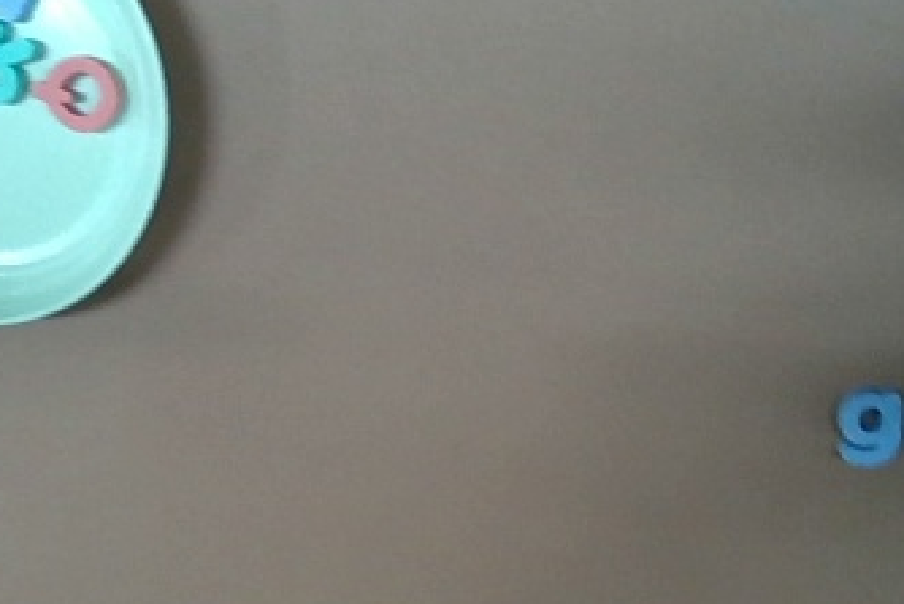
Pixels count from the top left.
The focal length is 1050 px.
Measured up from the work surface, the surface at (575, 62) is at 0.0 centimetres.
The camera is 44.1 centimetres above the work surface.
